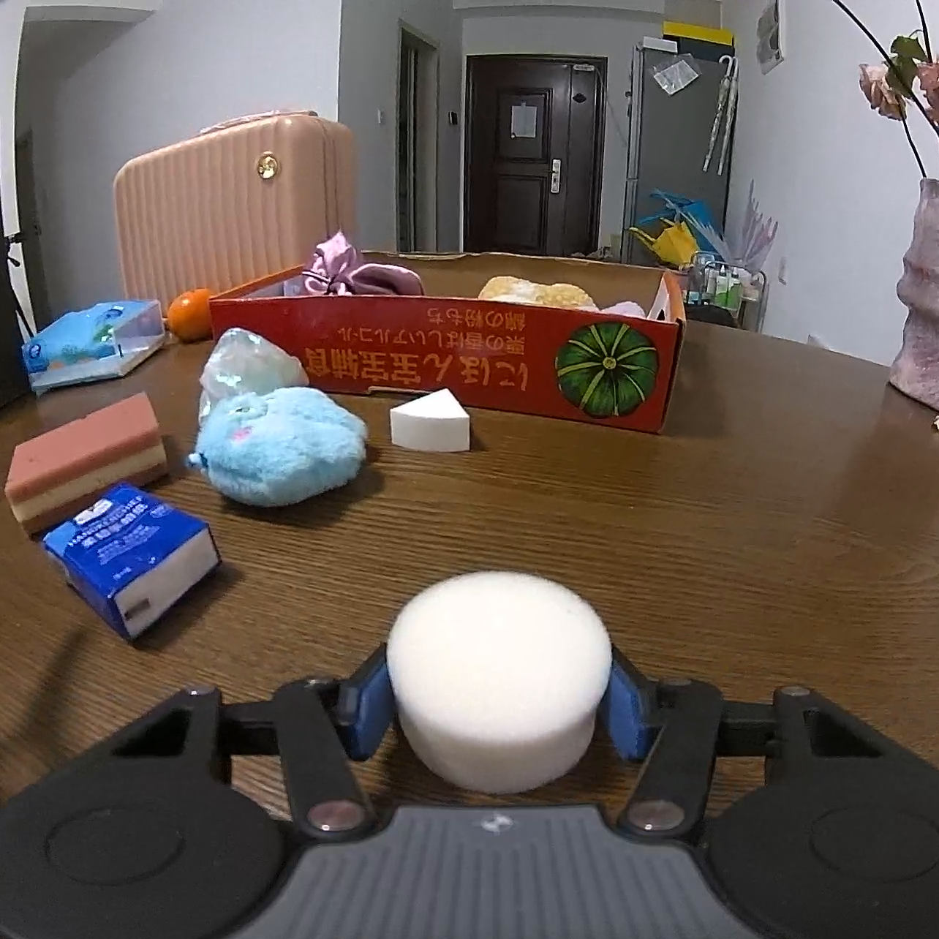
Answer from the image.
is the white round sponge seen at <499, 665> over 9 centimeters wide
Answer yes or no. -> no
